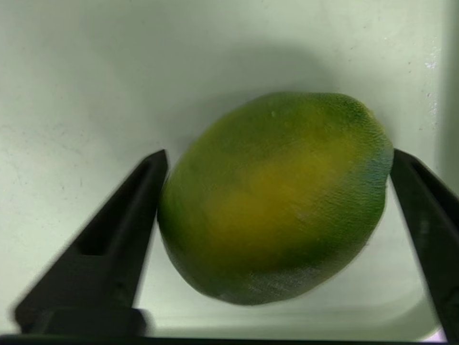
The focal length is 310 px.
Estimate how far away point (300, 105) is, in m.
0.079
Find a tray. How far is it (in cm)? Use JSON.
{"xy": [89, 83], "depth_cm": 12.9}
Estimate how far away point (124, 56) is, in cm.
12.2
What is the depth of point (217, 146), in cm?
8.0
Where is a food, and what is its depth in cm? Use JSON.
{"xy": [274, 195], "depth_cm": 7.3}
